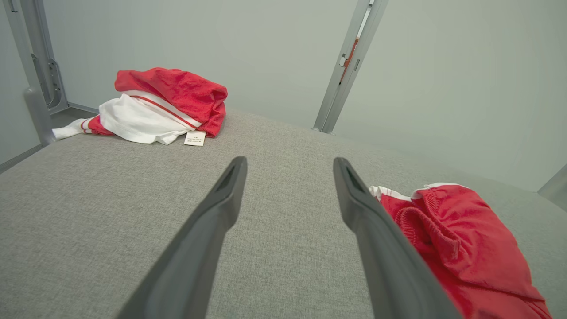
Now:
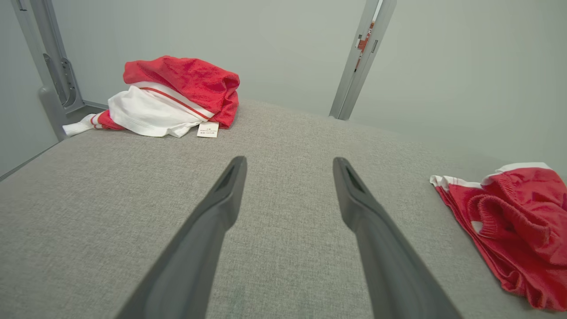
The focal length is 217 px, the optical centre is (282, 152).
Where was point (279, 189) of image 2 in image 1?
[259, 196]
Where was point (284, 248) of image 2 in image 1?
[261, 249]
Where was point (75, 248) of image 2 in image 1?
[65, 245]
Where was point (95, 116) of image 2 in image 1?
[86, 121]
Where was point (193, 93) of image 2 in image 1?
[182, 104]
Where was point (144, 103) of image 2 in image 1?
[134, 111]
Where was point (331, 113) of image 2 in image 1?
[315, 125]
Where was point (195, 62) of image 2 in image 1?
[185, 74]
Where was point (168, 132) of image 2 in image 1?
[156, 139]
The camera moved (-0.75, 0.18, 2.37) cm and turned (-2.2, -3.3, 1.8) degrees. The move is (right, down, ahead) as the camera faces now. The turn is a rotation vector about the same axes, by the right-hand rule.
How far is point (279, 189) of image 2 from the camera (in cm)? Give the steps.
Same point in image 1: (259, 196)
Lens distortion: small
With the camera's turn undone = (259, 196) rotated by (2.2, 3.3, -1.8) degrees = (273, 188)
Shift in x = 273 - 279 = -6 px, too small to triangulate
Depth ~ 23.8 cm
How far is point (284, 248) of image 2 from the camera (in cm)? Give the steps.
Same point in image 1: (261, 249)
Lens distortion: small
With the camera's turn undone = (261, 249) rotated by (2.2, 3.3, -1.8) degrees = (277, 239)
Shift in y = 239 - 248 = -9 px, too small to triangulate
Depth ~ 18.7 cm
